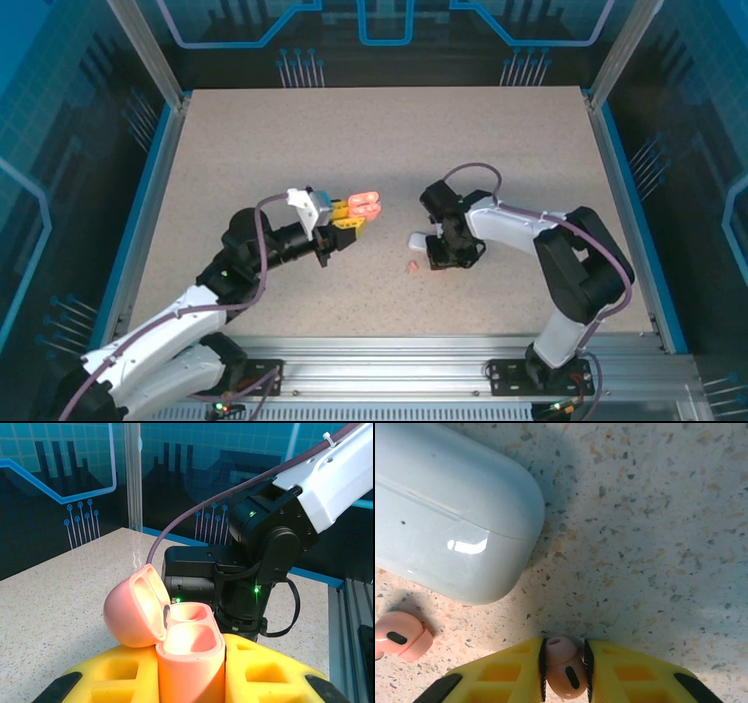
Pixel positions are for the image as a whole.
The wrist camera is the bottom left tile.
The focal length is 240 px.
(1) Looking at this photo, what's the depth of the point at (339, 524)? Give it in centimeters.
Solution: 62.1 centimeters
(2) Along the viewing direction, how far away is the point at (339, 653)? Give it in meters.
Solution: 0.446 meters
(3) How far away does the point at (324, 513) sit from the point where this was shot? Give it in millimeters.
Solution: 212 millimeters
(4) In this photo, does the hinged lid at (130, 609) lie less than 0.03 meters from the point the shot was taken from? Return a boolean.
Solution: false
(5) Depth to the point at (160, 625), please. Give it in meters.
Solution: 0.076 meters
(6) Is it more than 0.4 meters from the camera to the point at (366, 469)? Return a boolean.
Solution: false
